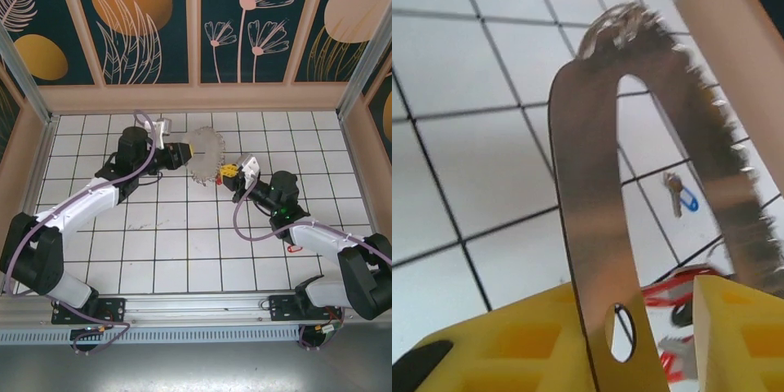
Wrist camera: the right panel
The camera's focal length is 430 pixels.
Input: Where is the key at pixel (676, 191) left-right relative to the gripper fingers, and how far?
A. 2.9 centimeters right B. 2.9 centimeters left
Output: A
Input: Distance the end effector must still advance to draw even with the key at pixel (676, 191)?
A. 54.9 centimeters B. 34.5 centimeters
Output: B
